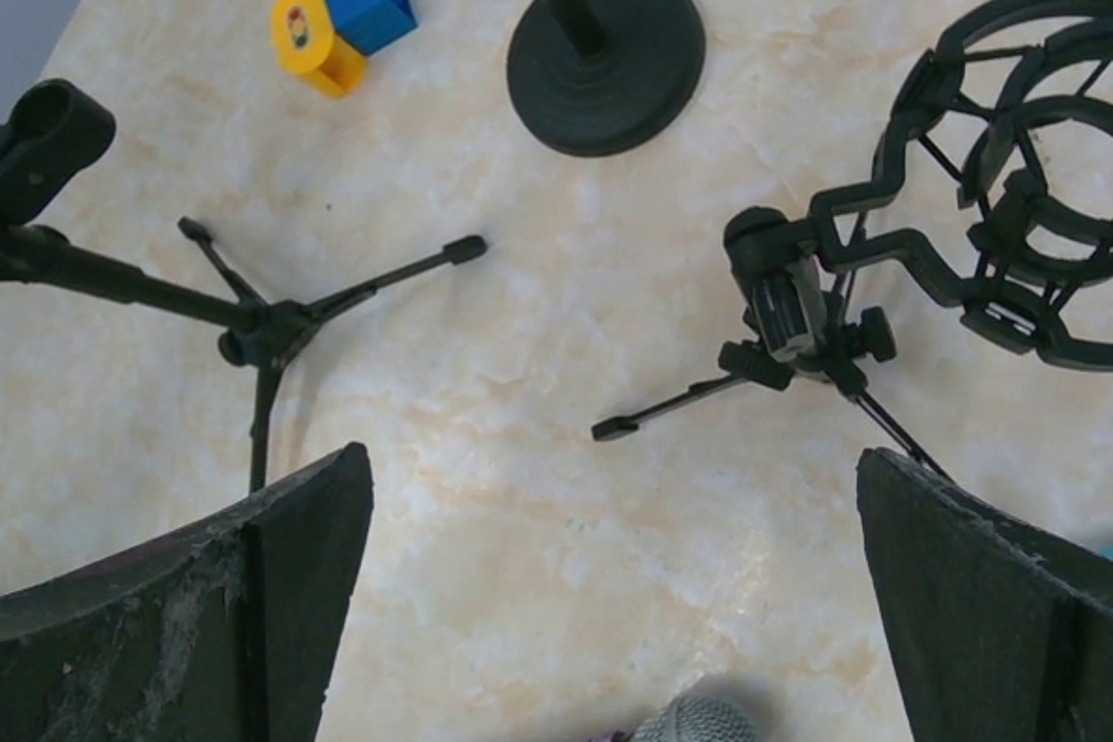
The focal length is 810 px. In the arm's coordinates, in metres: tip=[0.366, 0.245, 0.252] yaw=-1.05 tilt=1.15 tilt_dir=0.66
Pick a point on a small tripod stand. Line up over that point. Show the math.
Small tripod stand: at (53, 139)
Going straight down, the gripper lands at: (781, 528)
Offset right in the picture ≈ -0.231 m
Offset up in the picture ≈ 0.132 m
Picture right, in the arm's axes = (cos(yaw), sin(yaw)) = (cos(-1.05), sin(-1.05)) = (0.498, -0.867)
Picture up, in the arm's axes = (-sin(yaw), cos(yaw)) = (0.867, 0.498)
Move = offset right × picture right + offset up × picture up = -0.231 × (0.498, -0.867) + 0.132 × (0.867, 0.498) = (-0.001, 0.266) m
Target = tip + move = (0.366, 0.245) + (-0.001, 0.266) = (0.365, 0.511) m
Length of the move = √((-0.001)² + 0.266²) = 0.266 m
Lined up before the move (within 0.02 m)? 0.266 ≥ 0.02, so no
